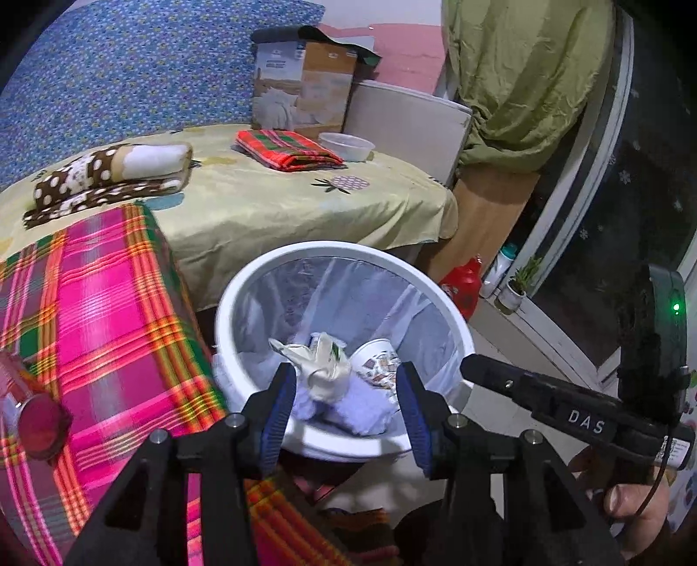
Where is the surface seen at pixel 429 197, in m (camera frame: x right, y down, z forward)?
(0.278, -0.337, 0.807)

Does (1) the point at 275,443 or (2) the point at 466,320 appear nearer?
(1) the point at 275,443

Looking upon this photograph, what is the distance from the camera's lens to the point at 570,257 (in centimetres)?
78.5

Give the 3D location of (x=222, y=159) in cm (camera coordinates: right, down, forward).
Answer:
(-38.2, -44.2, 69.6)

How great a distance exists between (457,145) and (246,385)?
40.34 inches

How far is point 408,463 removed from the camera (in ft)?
2.018

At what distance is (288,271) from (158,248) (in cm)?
16.7

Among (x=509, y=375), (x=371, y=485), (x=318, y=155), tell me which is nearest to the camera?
(x=509, y=375)

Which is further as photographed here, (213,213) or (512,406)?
(512,406)

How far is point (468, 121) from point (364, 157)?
0.442 metres

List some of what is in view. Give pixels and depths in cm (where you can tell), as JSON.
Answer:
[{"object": "trash bin", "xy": [449, 308], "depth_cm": 28.1}, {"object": "detergent bottle", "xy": [464, 283], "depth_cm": 91.2}, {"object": "plaid-covered table", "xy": [95, 314]}, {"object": "crumpled paper bag", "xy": [325, 365]}, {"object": "paper cup", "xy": [377, 359], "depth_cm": 30.0}, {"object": "folded cloth", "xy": [288, 150], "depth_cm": 70.7}]

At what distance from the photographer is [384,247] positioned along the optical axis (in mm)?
797

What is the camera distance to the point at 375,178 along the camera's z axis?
82.2cm

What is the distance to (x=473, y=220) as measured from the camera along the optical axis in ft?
3.091

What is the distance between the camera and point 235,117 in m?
1.062

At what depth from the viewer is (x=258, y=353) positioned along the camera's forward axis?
0.998ft

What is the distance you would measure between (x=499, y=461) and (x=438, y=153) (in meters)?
1.082

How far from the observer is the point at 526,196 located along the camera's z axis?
0.754 meters
